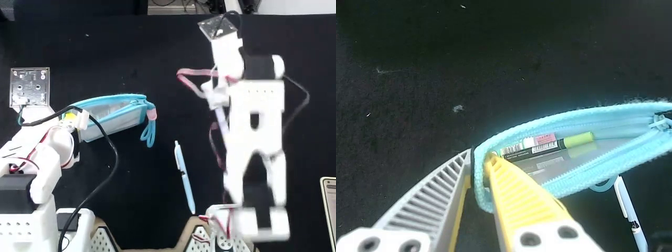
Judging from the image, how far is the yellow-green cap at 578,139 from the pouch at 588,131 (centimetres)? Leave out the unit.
0.9

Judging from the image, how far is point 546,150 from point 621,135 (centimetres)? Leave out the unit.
5.4

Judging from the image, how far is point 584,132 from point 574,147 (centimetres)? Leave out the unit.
1.3

